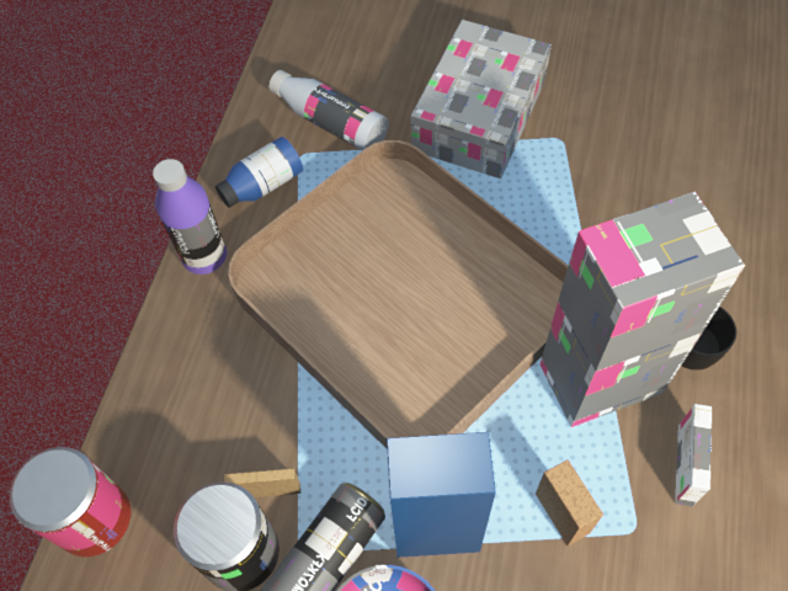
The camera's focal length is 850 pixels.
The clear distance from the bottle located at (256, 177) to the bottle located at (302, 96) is 48 millimeters.
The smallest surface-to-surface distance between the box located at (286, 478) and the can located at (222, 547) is 15 millimeters.
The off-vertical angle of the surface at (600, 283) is 1°.
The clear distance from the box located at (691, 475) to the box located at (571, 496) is 89 millimeters.
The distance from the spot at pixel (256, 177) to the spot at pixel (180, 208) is 135 millimeters.
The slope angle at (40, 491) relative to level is 0°.
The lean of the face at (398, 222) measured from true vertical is 90°.
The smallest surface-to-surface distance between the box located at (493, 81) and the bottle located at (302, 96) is 34 millimeters.
